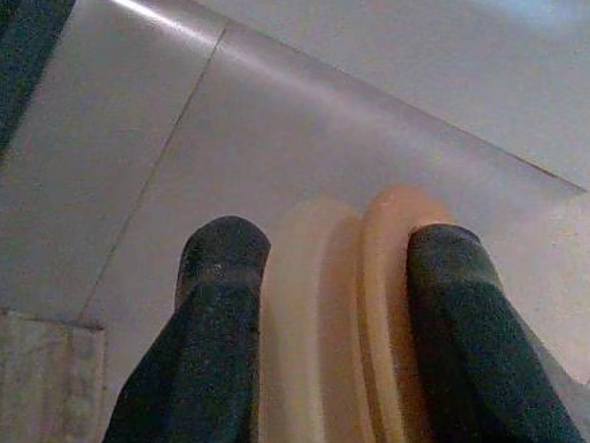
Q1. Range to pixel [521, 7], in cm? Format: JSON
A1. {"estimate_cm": 30.5}

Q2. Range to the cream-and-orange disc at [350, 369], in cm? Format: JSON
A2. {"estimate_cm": 7.1}

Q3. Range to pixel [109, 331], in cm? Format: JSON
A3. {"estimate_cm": 70.3}

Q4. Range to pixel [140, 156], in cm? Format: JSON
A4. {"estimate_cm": 71.3}

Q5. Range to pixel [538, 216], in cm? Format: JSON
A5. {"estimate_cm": 64.7}

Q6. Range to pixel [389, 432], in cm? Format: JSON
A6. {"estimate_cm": 6.4}

